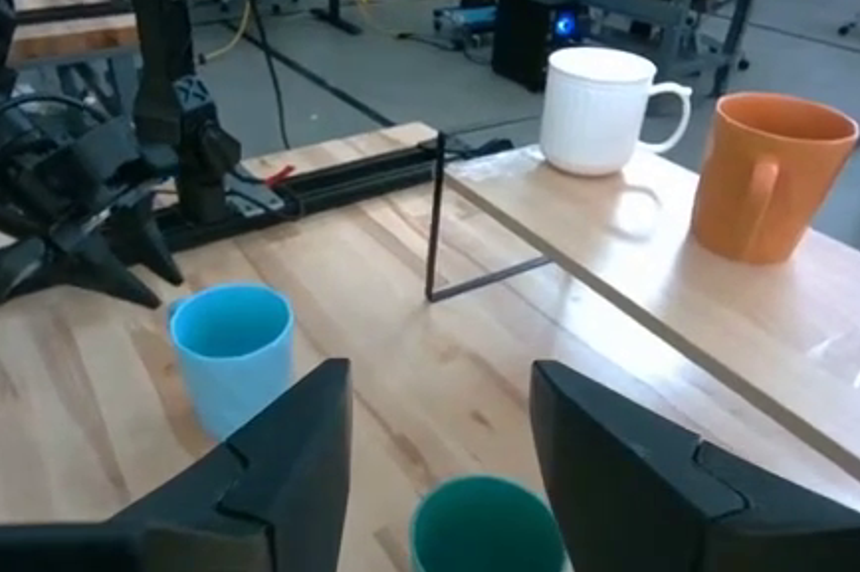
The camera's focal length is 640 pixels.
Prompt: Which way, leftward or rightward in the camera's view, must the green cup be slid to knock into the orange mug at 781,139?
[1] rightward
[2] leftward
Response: 1

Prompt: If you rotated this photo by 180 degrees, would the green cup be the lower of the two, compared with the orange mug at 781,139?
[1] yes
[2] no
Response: 2

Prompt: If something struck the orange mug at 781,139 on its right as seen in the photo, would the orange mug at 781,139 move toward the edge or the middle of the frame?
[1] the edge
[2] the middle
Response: 2

